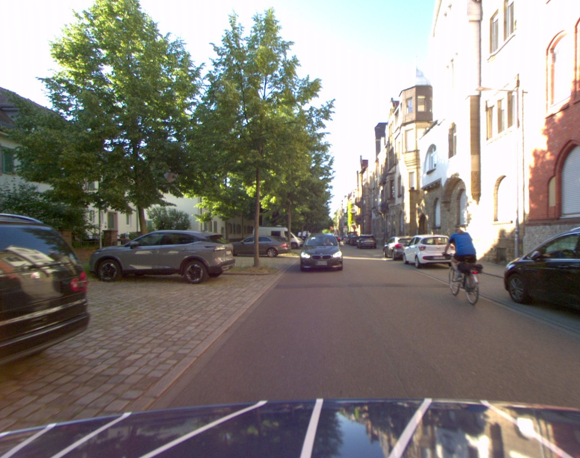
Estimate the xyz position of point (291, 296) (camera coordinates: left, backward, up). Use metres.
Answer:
(-0.12, -8.56, -1.82)

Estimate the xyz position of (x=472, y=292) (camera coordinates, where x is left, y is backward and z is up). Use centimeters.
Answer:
(-376, -614, -129)

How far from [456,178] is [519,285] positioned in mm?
12440

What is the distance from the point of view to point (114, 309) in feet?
24.0

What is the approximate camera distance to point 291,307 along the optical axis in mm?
7373

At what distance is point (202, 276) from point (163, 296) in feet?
4.36

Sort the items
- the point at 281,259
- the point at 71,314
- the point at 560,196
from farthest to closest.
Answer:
the point at 281,259
the point at 560,196
the point at 71,314

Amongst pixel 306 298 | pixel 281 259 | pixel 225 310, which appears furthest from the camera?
pixel 281 259

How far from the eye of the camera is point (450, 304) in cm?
719

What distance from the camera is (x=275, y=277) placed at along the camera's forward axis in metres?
12.3

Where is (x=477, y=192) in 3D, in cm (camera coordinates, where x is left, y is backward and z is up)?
(-952, -1527, 181)

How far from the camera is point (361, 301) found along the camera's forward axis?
298 inches

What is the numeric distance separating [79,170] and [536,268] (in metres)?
14.4

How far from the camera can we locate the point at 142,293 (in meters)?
8.93

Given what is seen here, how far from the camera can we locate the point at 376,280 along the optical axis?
10965 mm

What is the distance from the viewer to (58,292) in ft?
12.3

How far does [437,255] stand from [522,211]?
362 cm

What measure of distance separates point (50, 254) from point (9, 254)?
1.69 feet

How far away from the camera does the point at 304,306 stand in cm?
738

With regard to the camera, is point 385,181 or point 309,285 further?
point 385,181

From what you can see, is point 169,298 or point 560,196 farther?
point 560,196

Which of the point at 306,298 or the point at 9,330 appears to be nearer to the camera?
the point at 9,330

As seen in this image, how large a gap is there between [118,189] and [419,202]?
24085 mm
